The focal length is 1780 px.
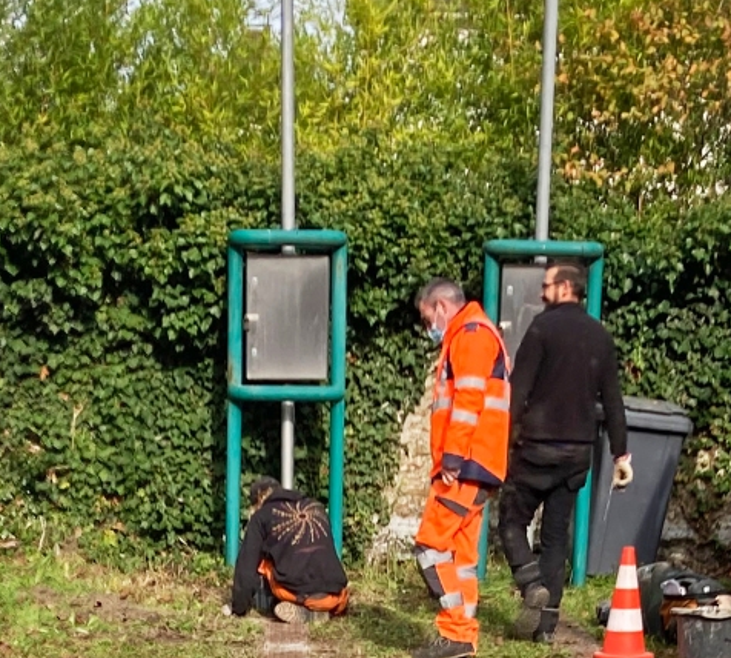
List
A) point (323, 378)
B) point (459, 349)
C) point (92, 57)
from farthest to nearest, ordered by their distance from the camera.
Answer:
point (92, 57), point (323, 378), point (459, 349)

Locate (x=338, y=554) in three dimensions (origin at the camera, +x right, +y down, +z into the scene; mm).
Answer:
(-161, 1352, 10688)

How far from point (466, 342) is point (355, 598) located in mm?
2611

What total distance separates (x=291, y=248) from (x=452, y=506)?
2731 millimetres

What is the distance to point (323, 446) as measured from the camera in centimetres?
1115

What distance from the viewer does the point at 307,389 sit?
10.5 metres

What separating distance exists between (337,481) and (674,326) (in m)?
2.40

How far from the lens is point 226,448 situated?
10.9 m

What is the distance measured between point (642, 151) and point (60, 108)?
165 inches

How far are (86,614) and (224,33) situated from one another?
18.2 feet

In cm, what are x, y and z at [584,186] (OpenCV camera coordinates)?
(144, -93, 1169)

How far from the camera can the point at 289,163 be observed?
10.5 metres

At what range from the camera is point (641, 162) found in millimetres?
12426

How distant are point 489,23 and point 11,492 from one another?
4926 mm

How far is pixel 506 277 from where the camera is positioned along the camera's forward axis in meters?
10.8

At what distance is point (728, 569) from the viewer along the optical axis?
11206mm

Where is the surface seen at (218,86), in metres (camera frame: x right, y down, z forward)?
(-1.09, -1.79, 13.28)

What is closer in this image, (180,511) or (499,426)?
(499,426)

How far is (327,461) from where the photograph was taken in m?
11.1

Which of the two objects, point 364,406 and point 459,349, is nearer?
point 459,349

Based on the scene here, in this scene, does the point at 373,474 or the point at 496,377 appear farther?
the point at 373,474

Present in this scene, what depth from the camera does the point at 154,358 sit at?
1102 cm

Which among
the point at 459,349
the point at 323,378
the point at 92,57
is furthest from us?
the point at 92,57
